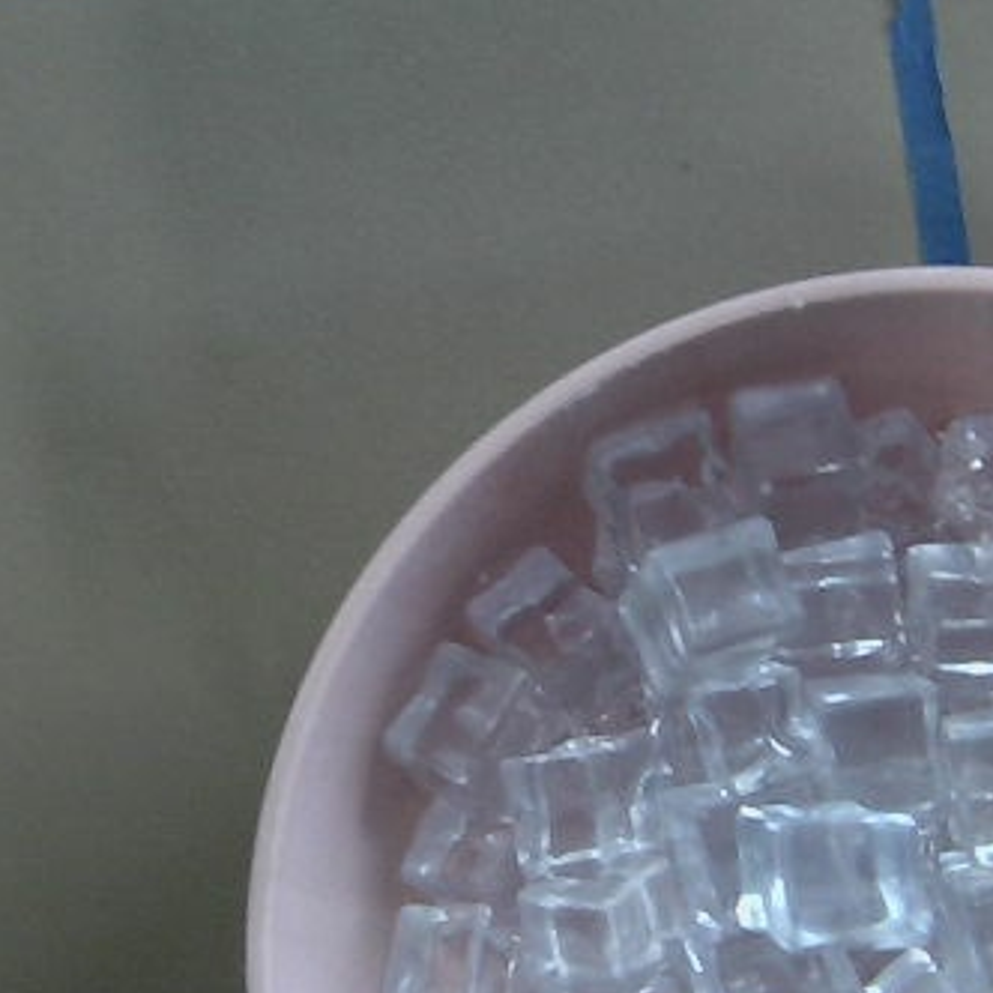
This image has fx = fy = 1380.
Which side of centre, left or right, is the only one the ice at (829, 874) is absent from?

left

To slide the ice at (829, 874) toward the centre of the photo, which side of it should you push on, left or right?

right

